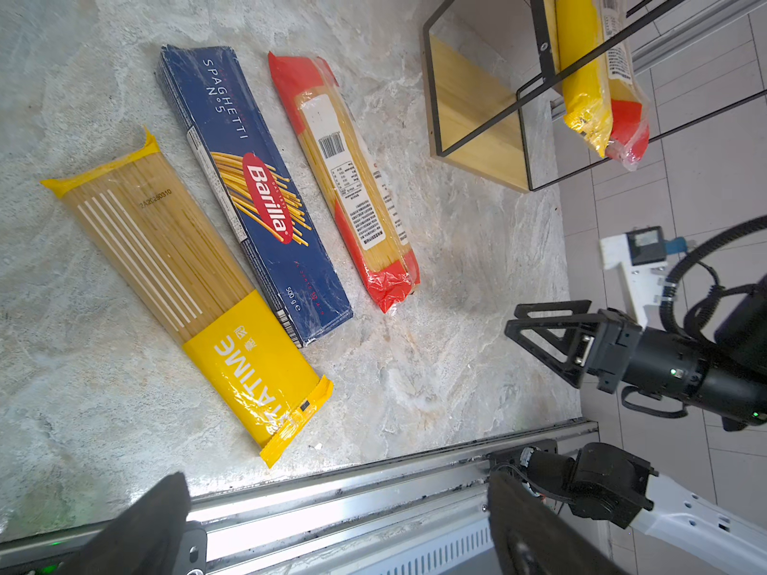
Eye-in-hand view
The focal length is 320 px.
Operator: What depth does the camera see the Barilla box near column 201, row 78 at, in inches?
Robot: 11.1 inches
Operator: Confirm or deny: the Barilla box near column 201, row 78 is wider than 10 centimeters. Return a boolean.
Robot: false
